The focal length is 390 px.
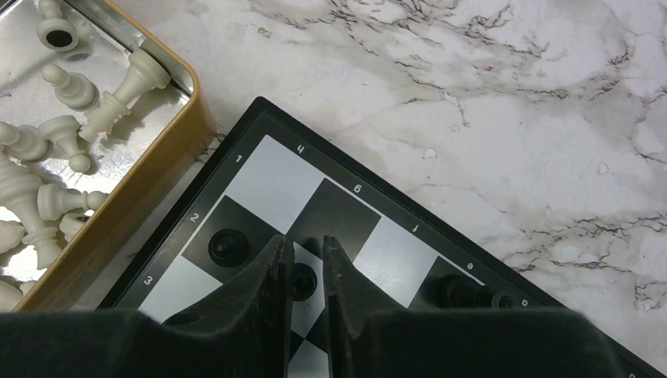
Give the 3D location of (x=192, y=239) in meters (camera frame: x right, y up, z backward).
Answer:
(-0.060, -0.021, -0.162)

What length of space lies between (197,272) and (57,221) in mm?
65

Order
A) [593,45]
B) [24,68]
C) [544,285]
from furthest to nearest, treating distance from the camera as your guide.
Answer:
1. [593,45]
2. [544,285]
3. [24,68]

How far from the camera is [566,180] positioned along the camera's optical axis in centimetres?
21.6

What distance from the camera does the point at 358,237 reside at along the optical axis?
174mm

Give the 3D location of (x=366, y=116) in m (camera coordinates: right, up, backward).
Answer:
(0.017, 0.038, -0.202)

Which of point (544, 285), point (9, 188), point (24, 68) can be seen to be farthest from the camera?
point (544, 285)

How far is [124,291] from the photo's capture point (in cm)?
15.4

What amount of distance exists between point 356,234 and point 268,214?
0.132 feet

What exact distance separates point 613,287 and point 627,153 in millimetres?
77

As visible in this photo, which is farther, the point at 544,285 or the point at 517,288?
the point at 544,285

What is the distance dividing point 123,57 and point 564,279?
25.0 centimetres

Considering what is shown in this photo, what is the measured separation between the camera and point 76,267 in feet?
0.45

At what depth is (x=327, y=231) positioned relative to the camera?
17.2 cm

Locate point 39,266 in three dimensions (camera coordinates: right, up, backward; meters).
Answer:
(-0.120, -0.032, -0.152)

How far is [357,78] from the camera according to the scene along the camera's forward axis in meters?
0.20

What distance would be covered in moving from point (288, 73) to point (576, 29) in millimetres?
175

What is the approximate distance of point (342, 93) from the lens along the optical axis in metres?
0.20

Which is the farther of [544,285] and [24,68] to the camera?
[544,285]

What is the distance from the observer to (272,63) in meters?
0.20

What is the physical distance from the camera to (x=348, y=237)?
0.17m

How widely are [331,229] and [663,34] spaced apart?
0.24 meters

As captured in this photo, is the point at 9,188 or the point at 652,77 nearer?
the point at 9,188
